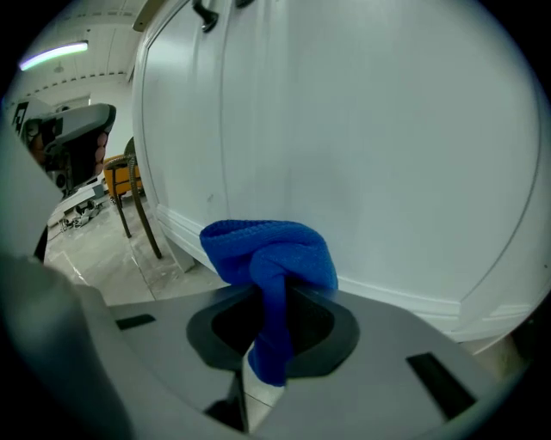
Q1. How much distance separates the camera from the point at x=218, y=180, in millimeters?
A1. 112 mm.

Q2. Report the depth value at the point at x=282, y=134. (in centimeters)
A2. 7 cm.

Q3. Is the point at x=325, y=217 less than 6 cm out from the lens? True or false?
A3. False.

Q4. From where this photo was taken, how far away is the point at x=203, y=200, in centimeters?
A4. 14 cm.

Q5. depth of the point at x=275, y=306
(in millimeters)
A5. 93 mm.

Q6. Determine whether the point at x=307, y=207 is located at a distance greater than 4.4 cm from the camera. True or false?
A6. True.

